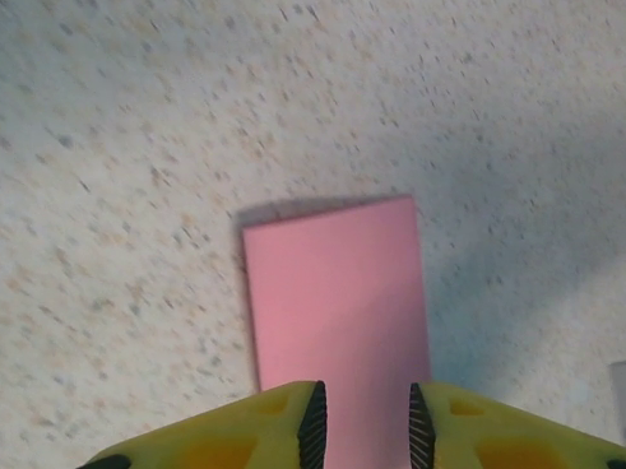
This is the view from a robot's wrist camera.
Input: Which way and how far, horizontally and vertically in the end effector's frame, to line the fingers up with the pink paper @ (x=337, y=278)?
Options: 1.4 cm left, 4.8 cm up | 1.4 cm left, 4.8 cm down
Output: 1.4 cm left, 4.8 cm down
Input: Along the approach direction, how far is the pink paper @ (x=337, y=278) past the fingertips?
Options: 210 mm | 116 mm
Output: 116 mm
